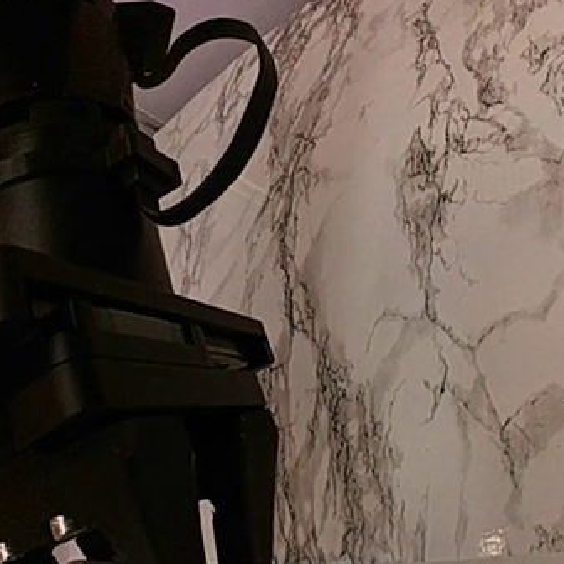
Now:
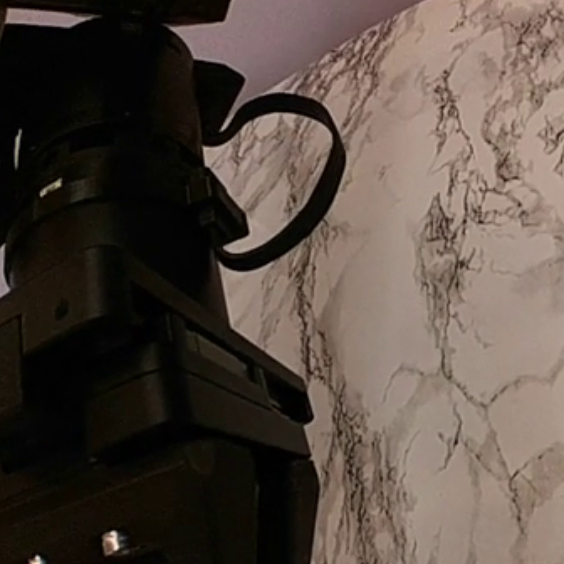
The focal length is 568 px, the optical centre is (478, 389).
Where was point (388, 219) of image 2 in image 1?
[368, 159]
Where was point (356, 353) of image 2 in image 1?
[339, 302]
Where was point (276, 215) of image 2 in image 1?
[259, 169]
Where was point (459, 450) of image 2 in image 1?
[445, 399]
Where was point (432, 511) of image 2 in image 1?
[419, 467]
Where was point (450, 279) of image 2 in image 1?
[433, 214]
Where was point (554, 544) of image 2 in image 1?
[552, 500]
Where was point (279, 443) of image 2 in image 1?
moved
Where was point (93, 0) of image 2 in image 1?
moved
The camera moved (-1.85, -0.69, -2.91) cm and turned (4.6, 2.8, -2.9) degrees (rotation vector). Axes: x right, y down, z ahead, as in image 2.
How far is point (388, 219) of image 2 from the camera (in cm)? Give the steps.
In image 1: (368, 159)
Lens distortion: too large to triangulate
Depth: about 37.4 cm
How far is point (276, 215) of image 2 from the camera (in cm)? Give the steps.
In image 1: (259, 169)
Lens distortion: too large to triangulate
Depth: about 45.4 cm
